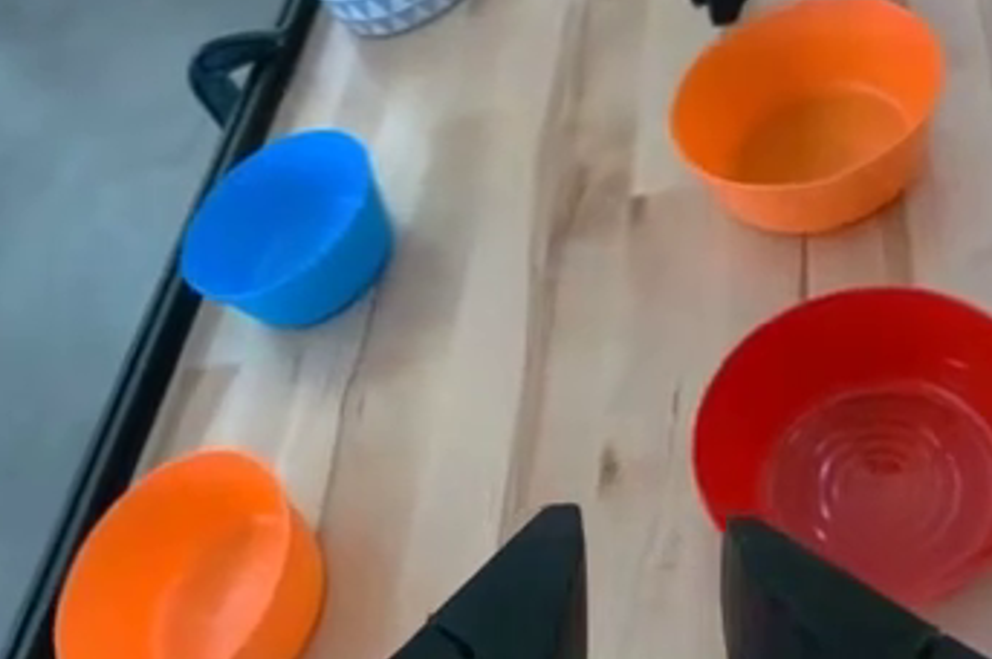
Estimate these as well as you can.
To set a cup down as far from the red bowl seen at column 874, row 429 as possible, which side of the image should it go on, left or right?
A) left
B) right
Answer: A
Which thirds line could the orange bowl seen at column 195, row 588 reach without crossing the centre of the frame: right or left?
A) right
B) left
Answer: B
